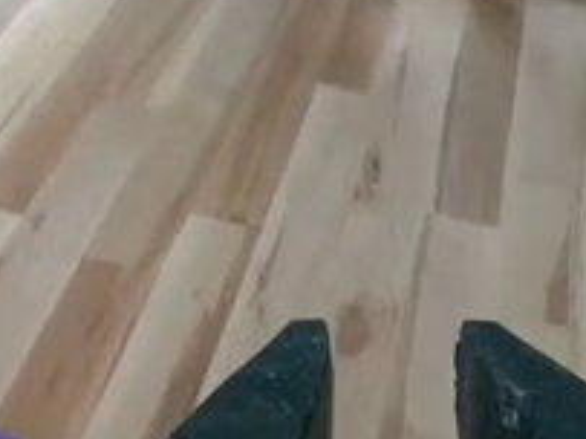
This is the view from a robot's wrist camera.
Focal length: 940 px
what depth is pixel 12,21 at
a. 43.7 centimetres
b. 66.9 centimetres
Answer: b
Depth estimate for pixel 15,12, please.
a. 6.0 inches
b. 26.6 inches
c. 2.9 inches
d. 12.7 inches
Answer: b
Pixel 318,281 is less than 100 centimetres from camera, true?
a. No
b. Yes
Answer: b
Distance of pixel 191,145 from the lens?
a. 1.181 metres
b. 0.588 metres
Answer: b
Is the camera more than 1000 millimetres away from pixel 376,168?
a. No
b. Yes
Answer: a
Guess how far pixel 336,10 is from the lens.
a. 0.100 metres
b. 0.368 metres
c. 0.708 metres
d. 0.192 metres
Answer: c
